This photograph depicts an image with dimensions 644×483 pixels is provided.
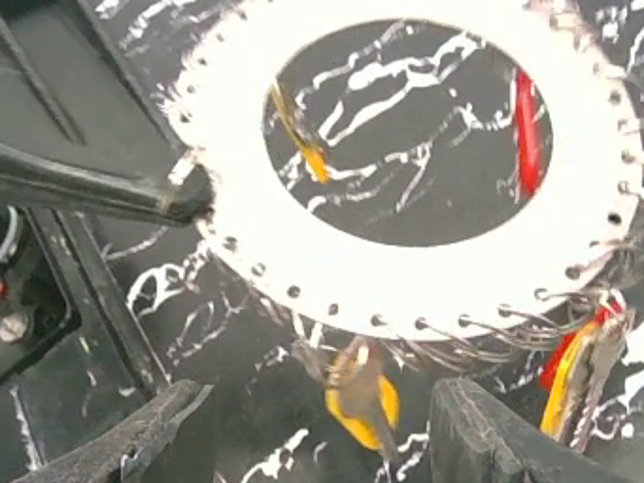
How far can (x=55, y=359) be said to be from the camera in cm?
41.6

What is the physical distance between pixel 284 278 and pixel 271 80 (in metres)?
0.07

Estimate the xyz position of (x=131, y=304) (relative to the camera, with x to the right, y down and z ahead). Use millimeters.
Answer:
(-105, 35, 411)

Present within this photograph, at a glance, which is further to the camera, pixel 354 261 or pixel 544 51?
pixel 544 51

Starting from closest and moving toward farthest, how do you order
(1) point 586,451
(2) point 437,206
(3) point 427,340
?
(3) point 427,340, (1) point 586,451, (2) point 437,206

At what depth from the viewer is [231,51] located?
9.24 inches

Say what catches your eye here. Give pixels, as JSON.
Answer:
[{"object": "keyring", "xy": [299, 246]}]

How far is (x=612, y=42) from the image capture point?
14.55 inches

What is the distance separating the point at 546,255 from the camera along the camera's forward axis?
19.3cm

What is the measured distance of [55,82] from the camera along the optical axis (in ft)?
0.68

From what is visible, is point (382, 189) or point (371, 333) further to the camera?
point (382, 189)

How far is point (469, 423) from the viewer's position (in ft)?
0.39

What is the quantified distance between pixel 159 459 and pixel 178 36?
46.2 centimetres

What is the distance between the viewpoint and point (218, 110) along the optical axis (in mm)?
223

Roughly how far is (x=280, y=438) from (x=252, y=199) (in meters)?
0.16

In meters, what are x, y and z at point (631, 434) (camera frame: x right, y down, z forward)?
(0.115, 0.072, 0.268)

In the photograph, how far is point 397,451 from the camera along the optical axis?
0.30 meters

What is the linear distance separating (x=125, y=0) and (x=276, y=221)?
0.44 meters
